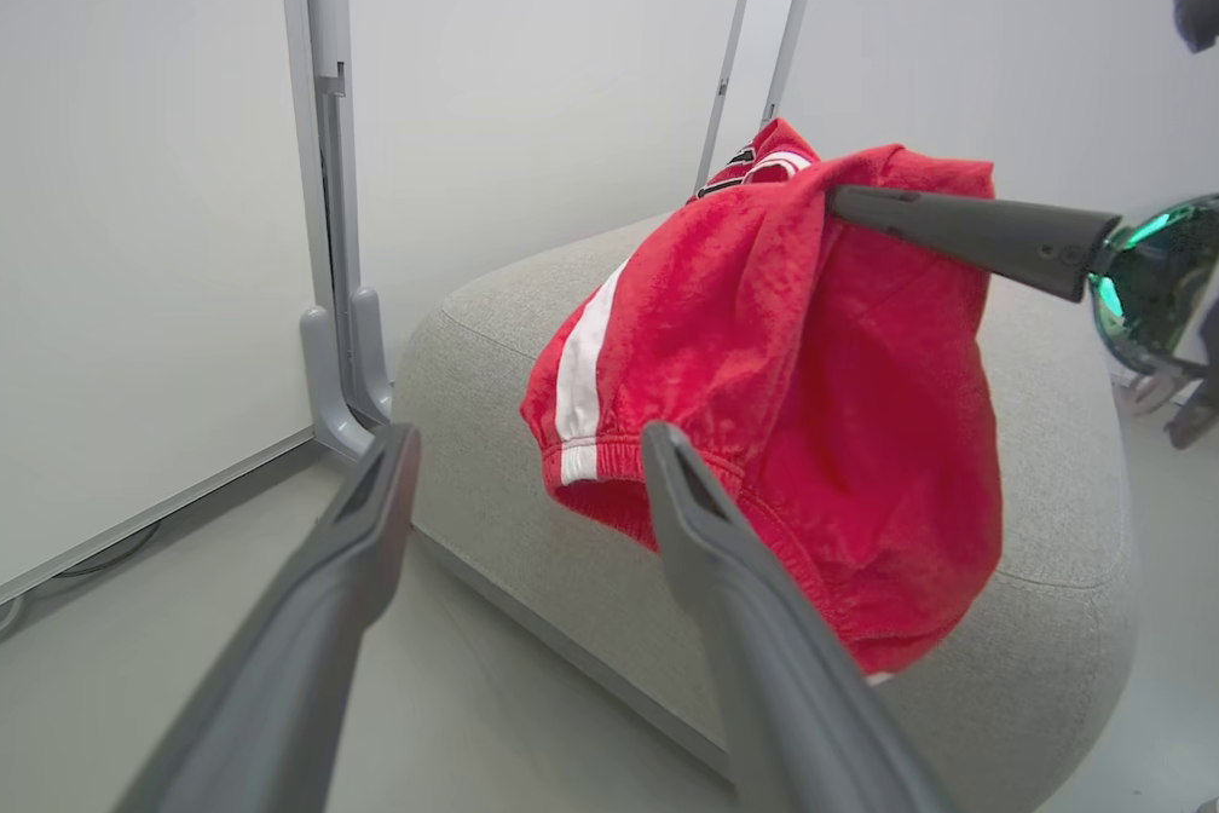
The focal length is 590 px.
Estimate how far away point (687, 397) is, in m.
0.21
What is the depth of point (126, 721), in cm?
50.9
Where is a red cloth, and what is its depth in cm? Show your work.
Pixel: (773, 334)
Opposite edges: (633, 255), (996, 456)
Size in pixels = √((996 − 633)² + (456 − 255)²) = 415 px
Physical size ≈ 14.5 cm
Depth = focal length × physical size / size in pixels = 590 × 14.5 / 415 = 20.6 cm
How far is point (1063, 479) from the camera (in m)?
0.34
